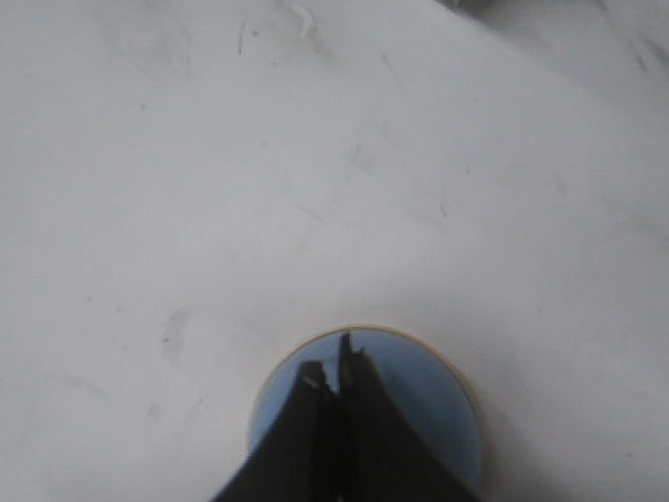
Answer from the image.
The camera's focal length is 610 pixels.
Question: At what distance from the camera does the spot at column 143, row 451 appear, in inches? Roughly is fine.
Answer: It's 7 inches away.

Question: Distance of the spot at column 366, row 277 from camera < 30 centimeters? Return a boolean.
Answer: true

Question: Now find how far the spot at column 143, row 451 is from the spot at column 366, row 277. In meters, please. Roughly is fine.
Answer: 0.08 meters or so.

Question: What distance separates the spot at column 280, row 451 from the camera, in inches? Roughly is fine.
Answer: The camera is 3 inches from the spot at column 280, row 451.

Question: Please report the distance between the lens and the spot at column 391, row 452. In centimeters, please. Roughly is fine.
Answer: About 8 centimeters from the camera.

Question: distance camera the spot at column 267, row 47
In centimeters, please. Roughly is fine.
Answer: Depth: 20 centimeters.

